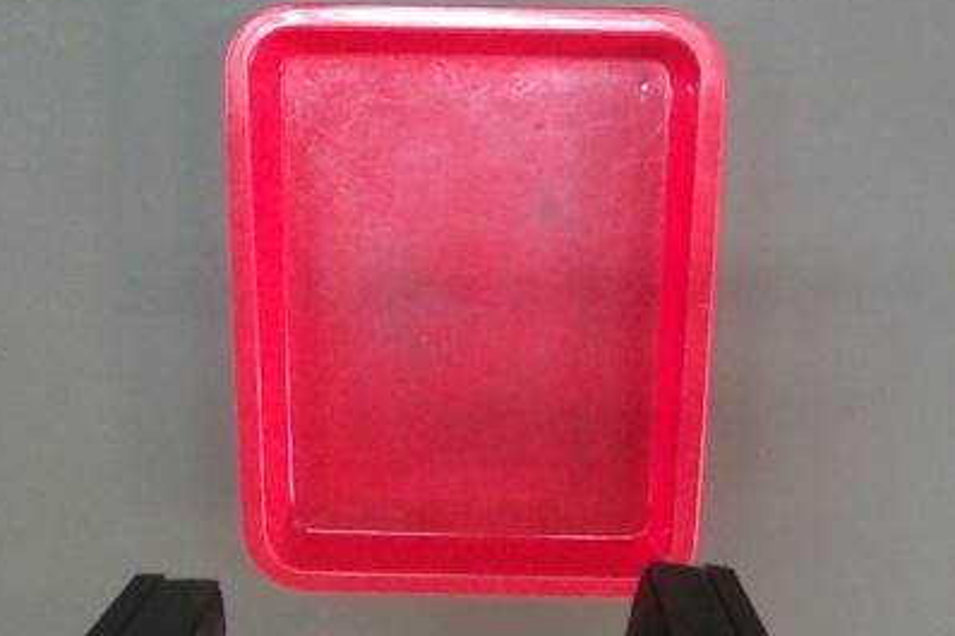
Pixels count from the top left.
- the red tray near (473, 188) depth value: 0.526 meters.
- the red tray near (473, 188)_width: 0.264 meters.
